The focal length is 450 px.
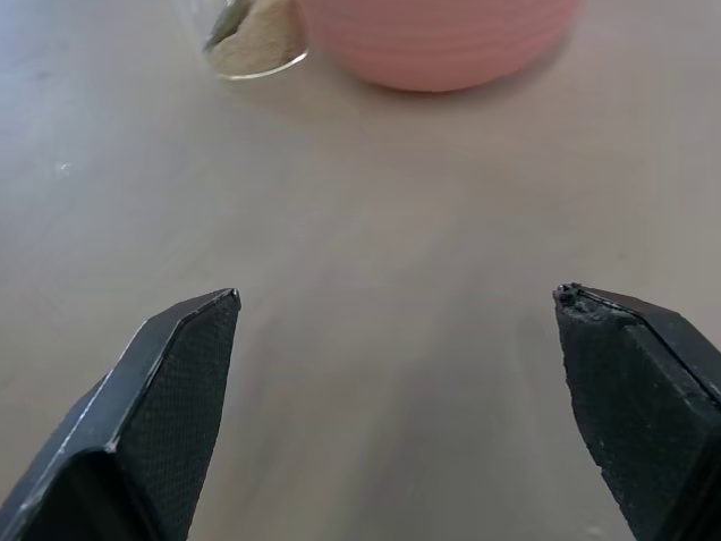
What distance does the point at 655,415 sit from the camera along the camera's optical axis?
0.066 m

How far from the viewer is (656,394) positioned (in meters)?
0.066

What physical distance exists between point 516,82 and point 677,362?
0.154 m

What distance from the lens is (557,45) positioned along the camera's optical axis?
0.662 feet

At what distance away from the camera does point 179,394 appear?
6.9 cm

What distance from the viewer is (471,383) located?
108mm

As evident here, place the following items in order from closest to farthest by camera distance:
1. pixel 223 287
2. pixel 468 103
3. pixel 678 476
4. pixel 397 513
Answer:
1. pixel 678 476
2. pixel 397 513
3. pixel 223 287
4. pixel 468 103

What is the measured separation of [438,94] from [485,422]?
0.140m

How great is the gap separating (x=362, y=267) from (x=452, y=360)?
42mm

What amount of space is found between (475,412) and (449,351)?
0.018m

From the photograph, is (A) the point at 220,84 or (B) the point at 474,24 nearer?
(B) the point at 474,24

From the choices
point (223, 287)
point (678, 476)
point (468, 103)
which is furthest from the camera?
point (468, 103)

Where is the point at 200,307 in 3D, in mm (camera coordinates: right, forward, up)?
(-29, 82, -7)

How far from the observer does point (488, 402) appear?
0.102 metres

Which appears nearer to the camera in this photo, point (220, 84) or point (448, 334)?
point (448, 334)

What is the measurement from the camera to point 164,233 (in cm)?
16.1

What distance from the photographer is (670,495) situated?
2.49 inches

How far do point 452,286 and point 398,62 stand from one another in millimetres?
90

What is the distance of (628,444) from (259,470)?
0.237 feet

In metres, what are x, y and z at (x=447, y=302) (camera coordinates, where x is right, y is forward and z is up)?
(0.024, 0.127, -0.009)

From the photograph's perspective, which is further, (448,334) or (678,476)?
(448,334)

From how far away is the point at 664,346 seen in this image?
0.224ft

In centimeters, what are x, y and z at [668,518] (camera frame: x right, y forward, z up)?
(4.3, 6.4, -3.5)
